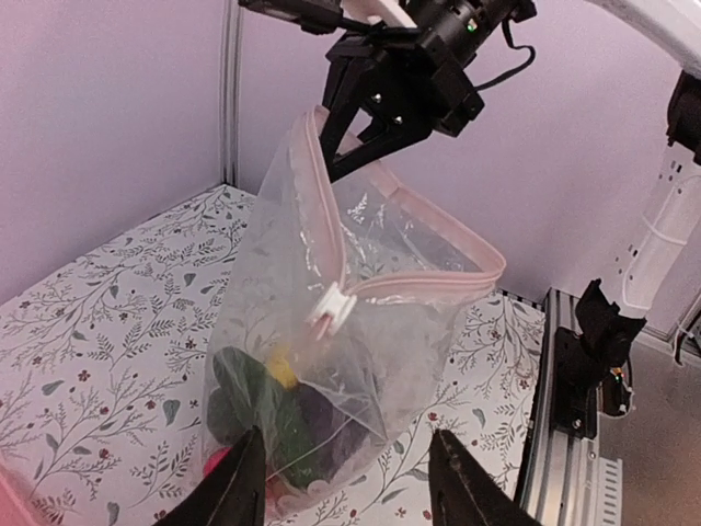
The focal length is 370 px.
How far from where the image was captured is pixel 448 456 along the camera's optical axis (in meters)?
0.076

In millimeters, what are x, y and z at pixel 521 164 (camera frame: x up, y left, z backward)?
(151, -284, -550)

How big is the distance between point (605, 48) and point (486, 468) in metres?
0.586

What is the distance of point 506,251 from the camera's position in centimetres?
63.3

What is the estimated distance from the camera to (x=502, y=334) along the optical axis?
1.681ft

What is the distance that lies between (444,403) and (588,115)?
47.0cm

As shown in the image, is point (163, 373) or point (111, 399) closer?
point (111, 399)

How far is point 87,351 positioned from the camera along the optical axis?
38.1 centimetres

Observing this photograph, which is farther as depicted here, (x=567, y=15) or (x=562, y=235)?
(x=562, y=235)

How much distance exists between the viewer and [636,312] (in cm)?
32.9

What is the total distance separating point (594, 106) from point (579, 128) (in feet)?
0.142

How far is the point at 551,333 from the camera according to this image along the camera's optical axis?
0.523 m

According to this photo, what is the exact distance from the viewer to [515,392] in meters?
0.423

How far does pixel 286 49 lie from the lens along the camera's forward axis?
0.637m

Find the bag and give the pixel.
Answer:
(378, 363)

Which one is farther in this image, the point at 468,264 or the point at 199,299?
the point at 199,299

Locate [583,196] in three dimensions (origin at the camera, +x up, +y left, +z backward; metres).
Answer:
(0.101, -0.388, -0.525)

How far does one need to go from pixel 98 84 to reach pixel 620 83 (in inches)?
31.71
